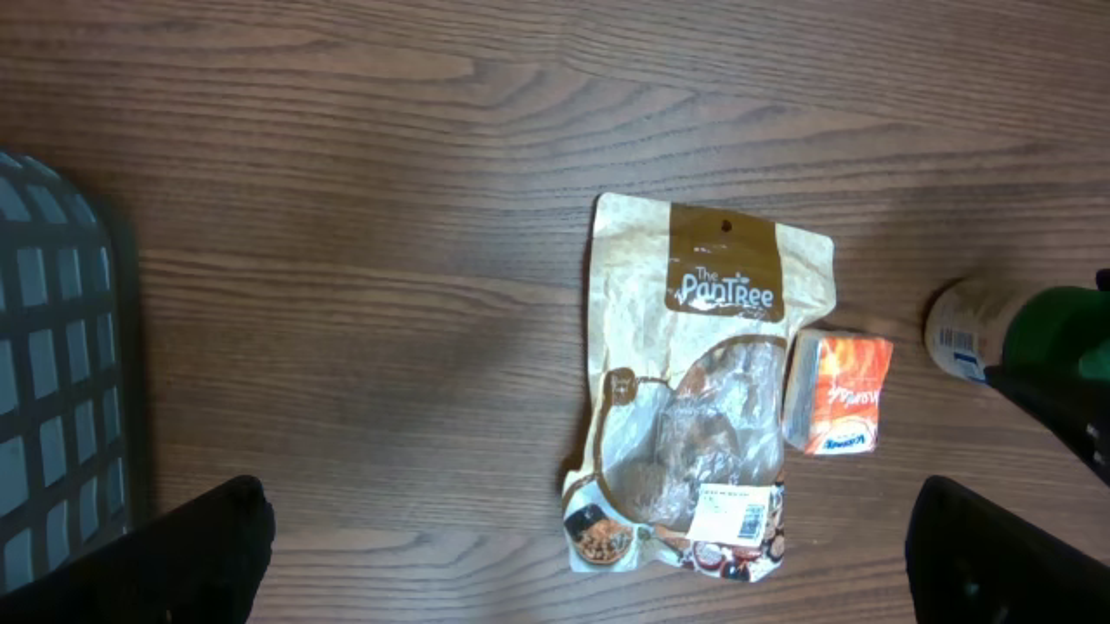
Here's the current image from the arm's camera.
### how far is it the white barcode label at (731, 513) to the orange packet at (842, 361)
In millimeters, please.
112

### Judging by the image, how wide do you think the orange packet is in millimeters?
54

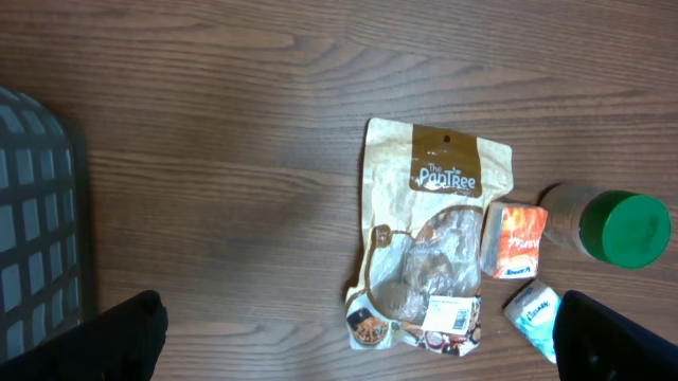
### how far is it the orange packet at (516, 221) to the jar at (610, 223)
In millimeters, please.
73

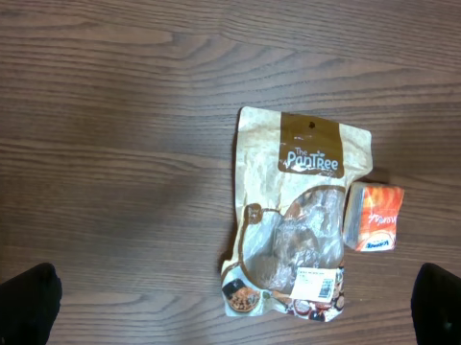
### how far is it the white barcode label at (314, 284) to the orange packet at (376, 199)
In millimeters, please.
112

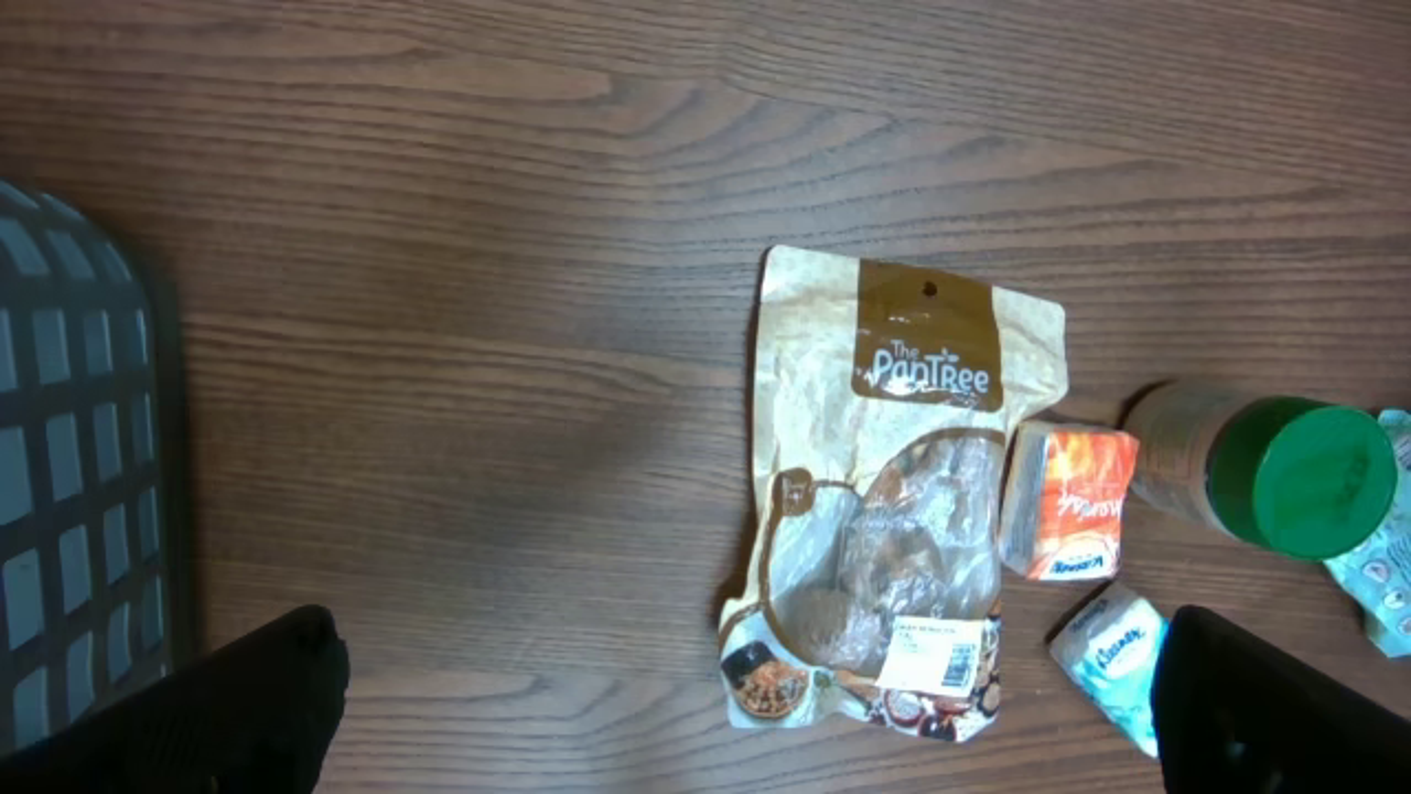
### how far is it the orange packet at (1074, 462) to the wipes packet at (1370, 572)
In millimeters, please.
176

